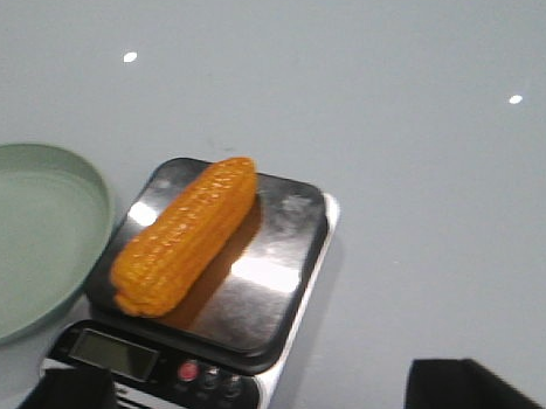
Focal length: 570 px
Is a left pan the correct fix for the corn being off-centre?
yes
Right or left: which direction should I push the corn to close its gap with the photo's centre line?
right
